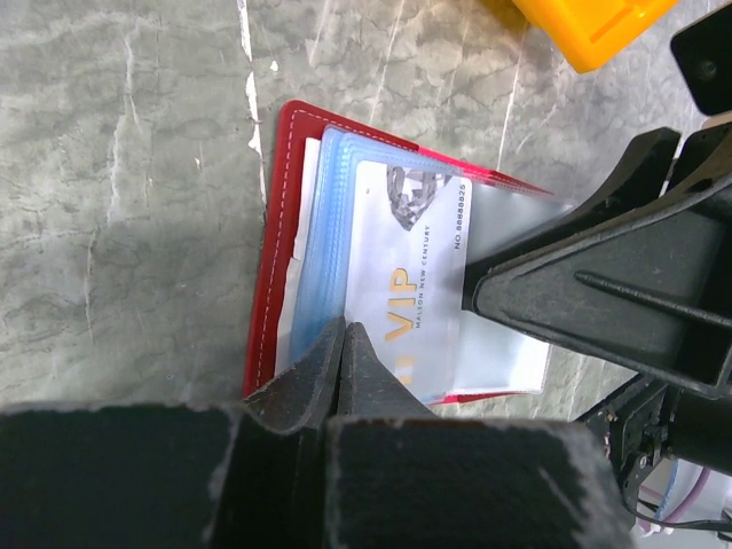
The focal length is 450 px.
Of the spot at pixel x=131, y=302 and the spot at pixel x=695, y=252, the one in front from the camera's view is the spot at pixel x=131, y=302.
The estimated depth of the spot at pixel x=175, y=280 from the camera is 125 millimeters.
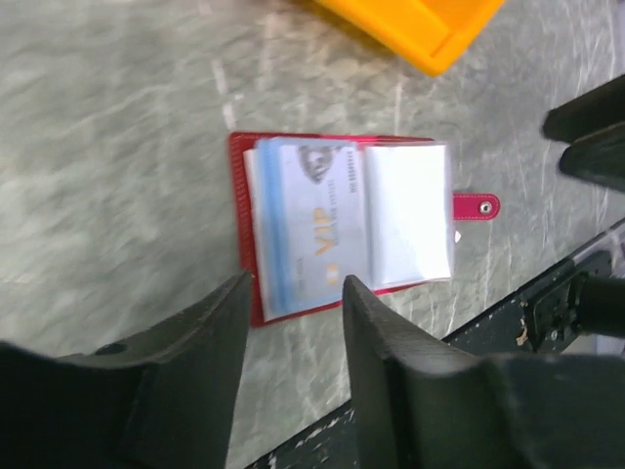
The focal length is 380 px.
Of the spot at pixel x=429, y=404 and the spot at pixel x=81, y=210, the one in front from the camera's view is the spot at pixel x=429, y=404.
The estimated depth of the spot at pixel x=447, y=61 from the camera is 241 millimeters.
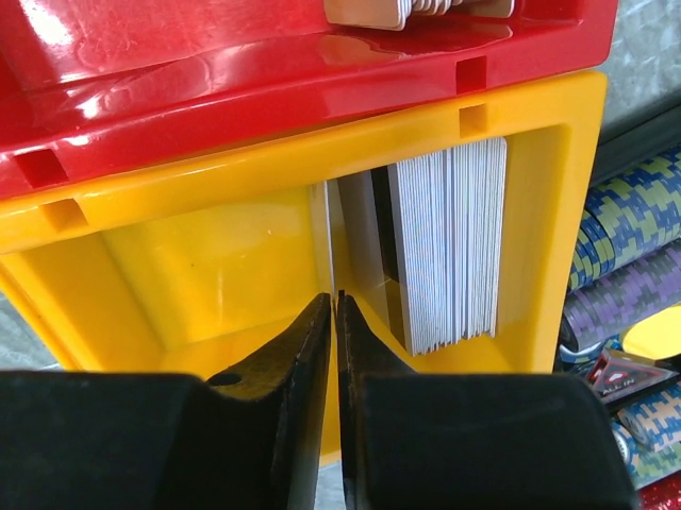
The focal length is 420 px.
Of the spot at pixel x=163, y=288 and the spot at pixel x=116, y=191, the one in front from the camera's view is the spot at pixel x=116, y=191.
The estimated depth of the spot at pixel x=32, y=301 from the camera is 128 millimeters.
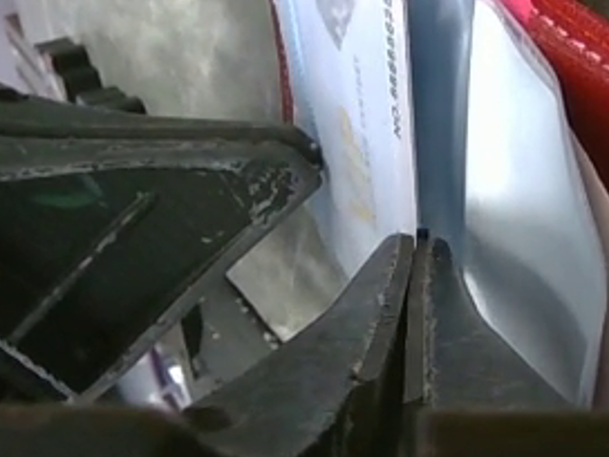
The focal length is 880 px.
Of the spot at pixel x=220, y=48 and the spot at pixel x=59, y=366, the one in front from the camera's view is the spot at pixel x=59, y=366.
The estimated depth of the spot at pixel x=469, y=402 from the camera is 80 millimeters.
